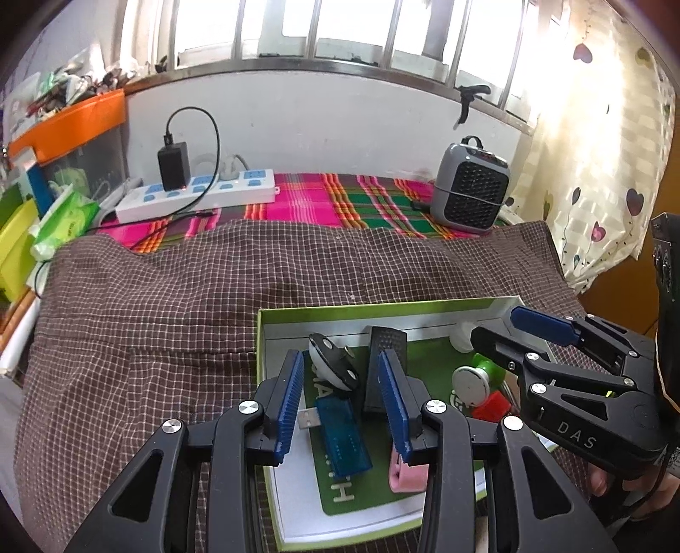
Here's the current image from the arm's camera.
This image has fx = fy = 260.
### Which of the point at (188, 302) or the white power strip near (236, 194) is the shorter distance from the camera? Answer in a sentence.
Pretty sure it's the point at (188, 302).

### Is the translucent blue USB stick near (337, 438) further away from the camera than the point at (192, 300)?
No

### how far the shallow green-rimmed cardboard box near (382, 306) from the white power strip near (236, 194)
Give it in centimetres. Answer in a sentence.
My estimate is 26 centimetres.

### Between the translucent blue USB stick near (337, 438) and the pink clip near (407, 474), how far is it? Give it in centimetres. Answer in a sentence.
I'd say 5 centimetres.

### Which one's further back, the pink clip near (407, 474) or the shallow green-rimmed cardboard box near (382, 306)? Answer in a sentence.
The more distant is the shallow green-rimmed cardboard box.

### in the picture how much farther away the point at (329, 104) is than the point at (477, 159)
Give it in centimetres. Tell me briefly.
Looks like 10 centimetres.

